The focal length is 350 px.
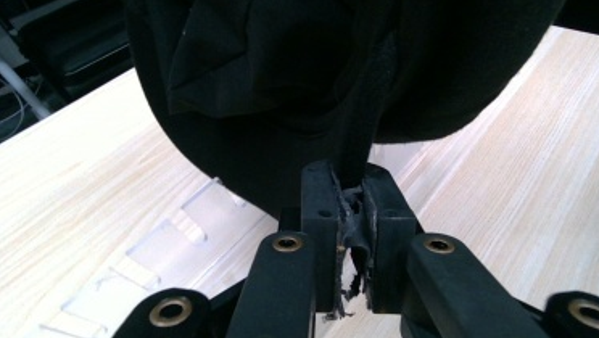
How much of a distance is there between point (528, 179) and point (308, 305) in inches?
11.13

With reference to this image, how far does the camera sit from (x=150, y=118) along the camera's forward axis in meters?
0.40

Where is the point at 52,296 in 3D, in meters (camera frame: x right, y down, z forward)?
(-0.188, 0.098, 0.271)

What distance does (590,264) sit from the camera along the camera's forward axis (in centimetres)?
22.3

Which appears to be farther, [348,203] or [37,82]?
[37,82]

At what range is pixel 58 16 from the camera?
1.04 m

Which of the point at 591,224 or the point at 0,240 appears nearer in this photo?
the point at 591,224

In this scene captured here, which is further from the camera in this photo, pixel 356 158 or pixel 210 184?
pixel 210 184

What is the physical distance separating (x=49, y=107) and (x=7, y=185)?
4.535 ft

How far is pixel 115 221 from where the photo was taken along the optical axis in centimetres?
31.0

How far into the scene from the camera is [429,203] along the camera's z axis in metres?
0.27

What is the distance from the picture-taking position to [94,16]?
106.5 centimetres

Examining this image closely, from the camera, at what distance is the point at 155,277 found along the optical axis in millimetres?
222

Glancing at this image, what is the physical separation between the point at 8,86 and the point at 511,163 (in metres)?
1.88

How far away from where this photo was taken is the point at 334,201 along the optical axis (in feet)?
0.29

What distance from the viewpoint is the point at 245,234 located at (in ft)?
0.91

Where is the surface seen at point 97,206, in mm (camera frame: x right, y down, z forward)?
(-184, 35, 324)

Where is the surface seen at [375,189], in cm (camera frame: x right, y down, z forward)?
(2.1, 0.5, 9.4)

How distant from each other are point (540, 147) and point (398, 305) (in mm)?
282

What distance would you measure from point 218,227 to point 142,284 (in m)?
0.08

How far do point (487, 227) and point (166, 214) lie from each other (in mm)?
259

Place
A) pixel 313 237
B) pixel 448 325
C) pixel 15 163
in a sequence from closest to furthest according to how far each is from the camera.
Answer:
pixel 448 325 < pixel 313 237 < pixel 15 163

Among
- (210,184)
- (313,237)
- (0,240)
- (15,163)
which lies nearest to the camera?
(313,237)
